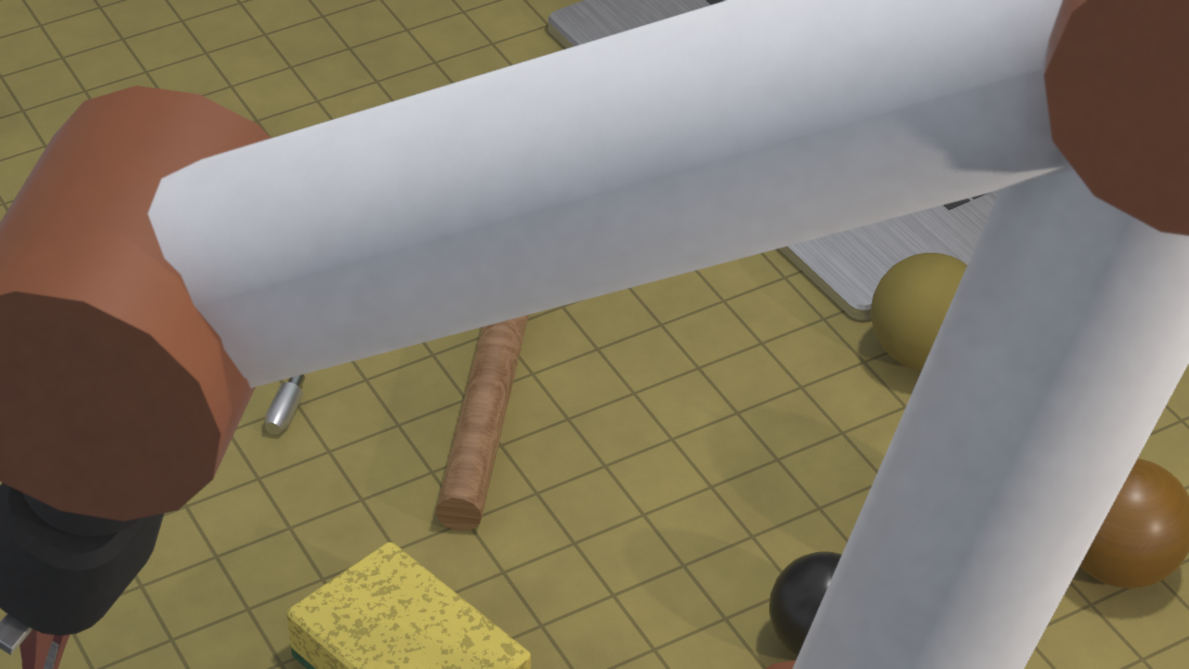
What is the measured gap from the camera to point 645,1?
1679mm

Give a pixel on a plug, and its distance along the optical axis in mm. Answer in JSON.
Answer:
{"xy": [284, 405], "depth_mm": 1392}

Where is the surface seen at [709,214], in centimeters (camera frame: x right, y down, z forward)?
(3.5, -3.7, 77.4)

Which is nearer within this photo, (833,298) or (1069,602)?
(1069,602)

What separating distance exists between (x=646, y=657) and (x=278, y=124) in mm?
498

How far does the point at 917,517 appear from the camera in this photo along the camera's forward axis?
881mm

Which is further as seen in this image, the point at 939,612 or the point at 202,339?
the point at 939,612

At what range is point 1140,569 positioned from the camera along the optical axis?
1.27 meters

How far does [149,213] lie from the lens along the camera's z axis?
0.84 meters

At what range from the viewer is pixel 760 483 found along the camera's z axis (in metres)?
1.36

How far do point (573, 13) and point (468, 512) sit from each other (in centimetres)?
46.2

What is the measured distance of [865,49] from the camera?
0.75 meters

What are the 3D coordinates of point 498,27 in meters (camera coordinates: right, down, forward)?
(-0.064, -0.205, 1.679)

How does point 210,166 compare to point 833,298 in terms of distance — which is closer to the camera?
point 210,166

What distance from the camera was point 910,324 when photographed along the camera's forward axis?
4.546 feet

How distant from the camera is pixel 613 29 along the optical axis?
5.433ft

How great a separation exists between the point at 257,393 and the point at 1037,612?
62.6 centimetres

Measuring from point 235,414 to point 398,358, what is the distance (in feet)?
1.94
